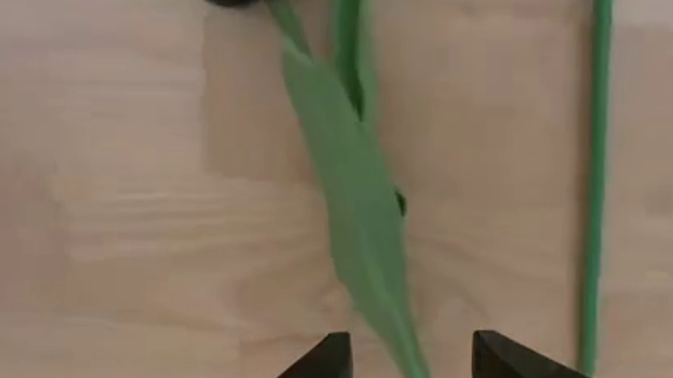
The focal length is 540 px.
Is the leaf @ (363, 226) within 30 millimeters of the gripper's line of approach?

Yes.

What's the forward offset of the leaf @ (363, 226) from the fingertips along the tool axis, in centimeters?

That'd be 4.4 centimeters.

